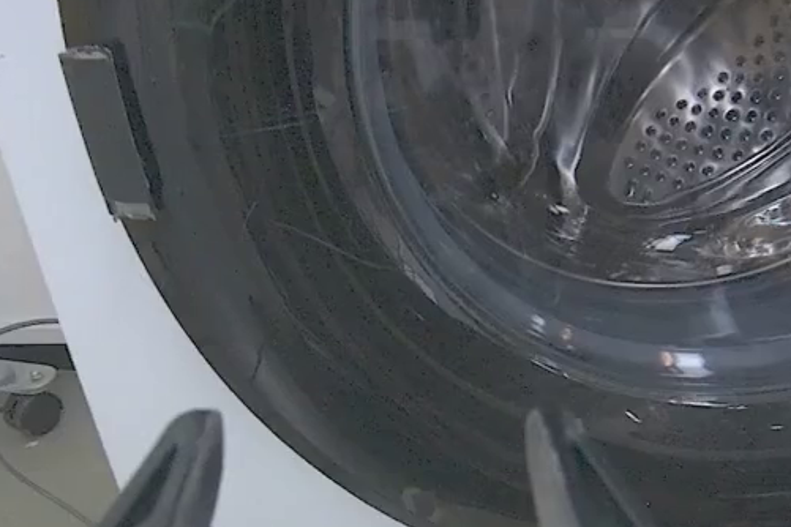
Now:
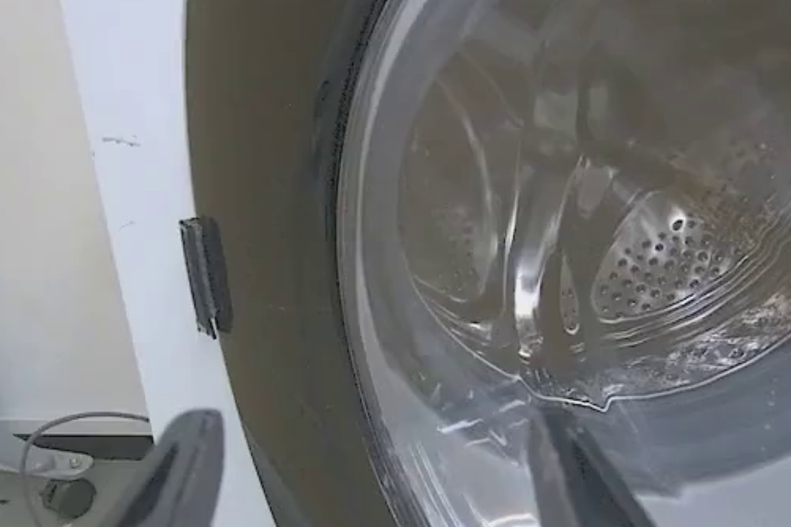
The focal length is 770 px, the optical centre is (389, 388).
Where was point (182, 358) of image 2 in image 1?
[92, 247]
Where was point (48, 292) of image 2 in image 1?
out of view
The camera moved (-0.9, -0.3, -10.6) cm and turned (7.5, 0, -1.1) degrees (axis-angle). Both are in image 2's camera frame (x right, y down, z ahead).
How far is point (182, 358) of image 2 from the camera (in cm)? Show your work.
Same point in image 1: (92, 247)
Lens distortion: small
With the camera's turn undone = (92, 247) rotated by (-7.5, 0, 1.1) degrees = (98, 344)
Disparity in x = 98 - 182 = -84 px
Pixels from centre = 98 - 389 = -291 px
Depth = (focal length * move right - pixels from centre * move ahead) / disparity = (770 * (-0.9) - (-291) * (-10.6)) / (-84) = (-693 - 3084.6) / (-84) = -3777.6 / (-84) = 45.0 cm
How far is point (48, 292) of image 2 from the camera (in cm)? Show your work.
Same point in image 1: out of view, so can't triangulate
Estimated depth: about 103.9 cm
